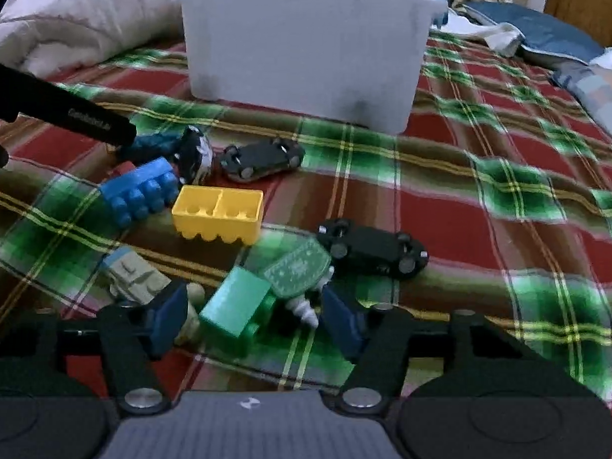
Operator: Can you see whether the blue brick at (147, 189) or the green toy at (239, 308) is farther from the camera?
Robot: blue brick
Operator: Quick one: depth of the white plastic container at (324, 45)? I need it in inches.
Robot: 12.4
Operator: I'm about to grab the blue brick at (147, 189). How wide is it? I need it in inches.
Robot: 1.2
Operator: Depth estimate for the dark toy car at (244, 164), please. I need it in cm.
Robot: 26.4
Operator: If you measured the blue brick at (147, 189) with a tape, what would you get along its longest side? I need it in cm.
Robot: 4.6
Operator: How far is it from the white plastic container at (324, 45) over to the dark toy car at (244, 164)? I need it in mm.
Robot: 146
